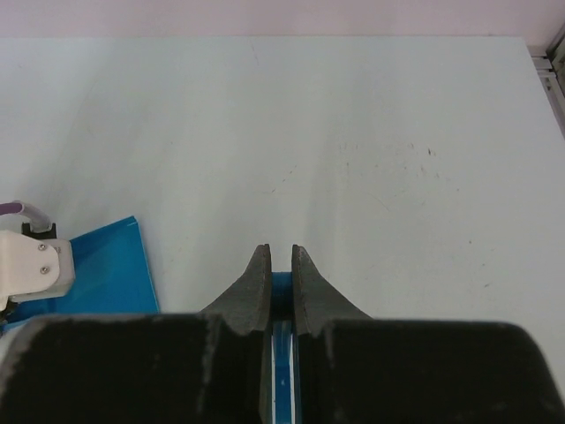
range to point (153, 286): 0.375 m
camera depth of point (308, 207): 0.411 m
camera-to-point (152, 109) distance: 0.507 m
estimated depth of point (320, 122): 0.476 m
